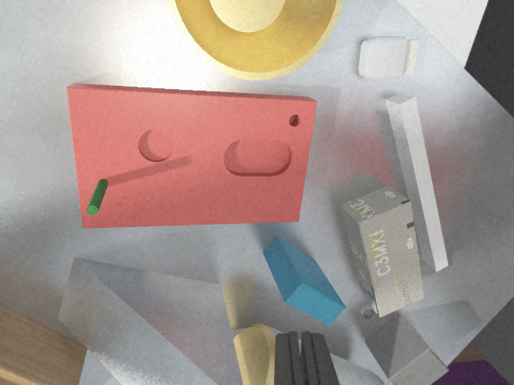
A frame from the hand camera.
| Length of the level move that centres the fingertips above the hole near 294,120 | 1.9in |
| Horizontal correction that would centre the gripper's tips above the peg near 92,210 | 2.6in |
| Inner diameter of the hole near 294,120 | 0.3in |
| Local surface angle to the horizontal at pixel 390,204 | 90° |
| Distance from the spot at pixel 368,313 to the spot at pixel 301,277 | 4.8in |
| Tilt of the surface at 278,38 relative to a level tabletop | 51° |
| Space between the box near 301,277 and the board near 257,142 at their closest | 0.7in |
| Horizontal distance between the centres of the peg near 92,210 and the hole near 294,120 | 4.2in |
